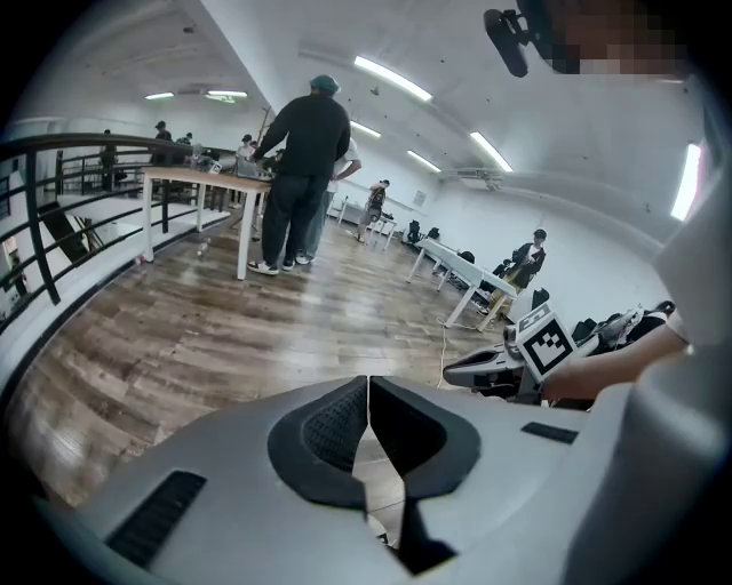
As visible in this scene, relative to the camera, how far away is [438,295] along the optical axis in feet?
9.67

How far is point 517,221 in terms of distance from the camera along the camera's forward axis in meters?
3.39

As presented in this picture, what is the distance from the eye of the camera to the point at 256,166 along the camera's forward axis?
1.19 metres

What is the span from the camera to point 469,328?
2179 millimetres

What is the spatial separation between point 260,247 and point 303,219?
90.9cm

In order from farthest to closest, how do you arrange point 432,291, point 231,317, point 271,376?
1. point 432,291
2. point 231,317
3. point 271,376

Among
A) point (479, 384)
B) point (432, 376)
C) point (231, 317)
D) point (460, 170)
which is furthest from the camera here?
point (460, 170)

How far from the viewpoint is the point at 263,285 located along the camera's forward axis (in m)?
1.32

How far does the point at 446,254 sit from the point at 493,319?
6.866 ft

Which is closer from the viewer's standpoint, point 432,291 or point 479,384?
point 479,384

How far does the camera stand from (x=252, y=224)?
249.0cm

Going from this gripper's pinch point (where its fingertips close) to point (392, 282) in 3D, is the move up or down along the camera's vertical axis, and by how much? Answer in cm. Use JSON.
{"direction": "up", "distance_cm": 18.4}

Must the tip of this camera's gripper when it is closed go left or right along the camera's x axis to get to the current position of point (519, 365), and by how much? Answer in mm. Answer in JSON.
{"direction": "right", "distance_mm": 187}

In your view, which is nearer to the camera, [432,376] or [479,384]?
[479,384]

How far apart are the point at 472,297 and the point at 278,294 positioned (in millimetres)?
4121

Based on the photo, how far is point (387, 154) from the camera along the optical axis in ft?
17.28

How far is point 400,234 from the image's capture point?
262.44 inches

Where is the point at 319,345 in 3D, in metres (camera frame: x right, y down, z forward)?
(-0.291, 0.338, 1.027)

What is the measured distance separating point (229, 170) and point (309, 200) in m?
0.81

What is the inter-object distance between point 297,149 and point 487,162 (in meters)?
5.30

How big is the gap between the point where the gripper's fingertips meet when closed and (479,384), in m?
0.20

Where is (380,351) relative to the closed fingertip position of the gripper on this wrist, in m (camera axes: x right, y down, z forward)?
(0.090, 0.375, 1.082)

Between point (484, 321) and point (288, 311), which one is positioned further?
point (484, 321)

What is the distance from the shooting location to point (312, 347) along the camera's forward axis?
990mm

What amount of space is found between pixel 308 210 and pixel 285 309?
2.811 ft

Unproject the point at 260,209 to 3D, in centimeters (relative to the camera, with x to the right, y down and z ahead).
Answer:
(-227.3, -175.6, 315.8)

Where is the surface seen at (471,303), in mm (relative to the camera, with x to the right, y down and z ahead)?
(2302, 261, 3442)
